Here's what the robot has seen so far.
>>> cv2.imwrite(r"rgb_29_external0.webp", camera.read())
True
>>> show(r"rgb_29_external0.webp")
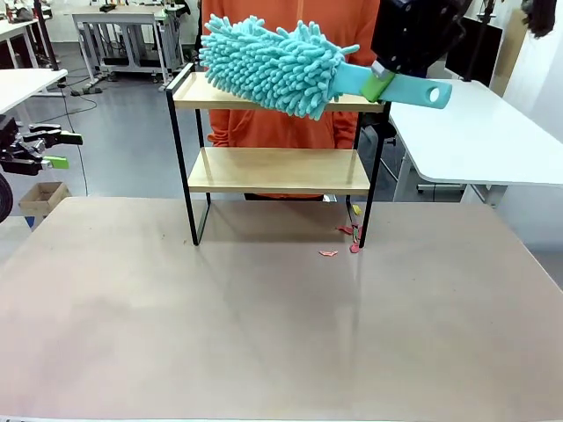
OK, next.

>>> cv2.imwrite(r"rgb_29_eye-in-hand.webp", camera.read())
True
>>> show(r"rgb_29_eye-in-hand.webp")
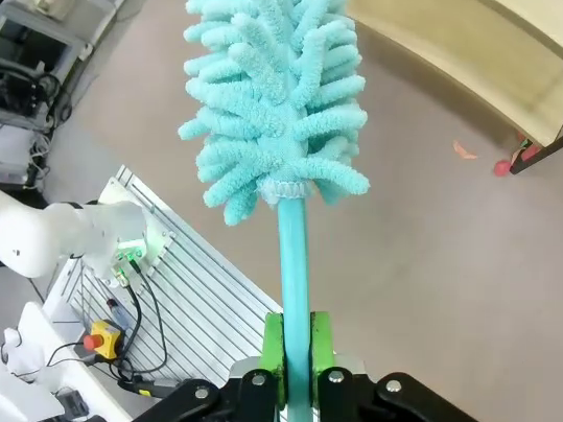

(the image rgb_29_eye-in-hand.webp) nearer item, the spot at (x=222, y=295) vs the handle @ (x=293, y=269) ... the handle @ (x=293, y=269)
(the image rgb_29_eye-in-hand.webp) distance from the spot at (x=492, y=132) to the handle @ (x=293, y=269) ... 0.52 m
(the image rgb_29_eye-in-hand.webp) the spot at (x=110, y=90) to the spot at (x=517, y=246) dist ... 0.84 m
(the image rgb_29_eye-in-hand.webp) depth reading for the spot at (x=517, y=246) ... 0.49 m
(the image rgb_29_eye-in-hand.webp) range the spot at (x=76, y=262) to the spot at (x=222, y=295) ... 0.47 m
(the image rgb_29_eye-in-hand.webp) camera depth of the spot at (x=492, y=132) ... 0.51 m
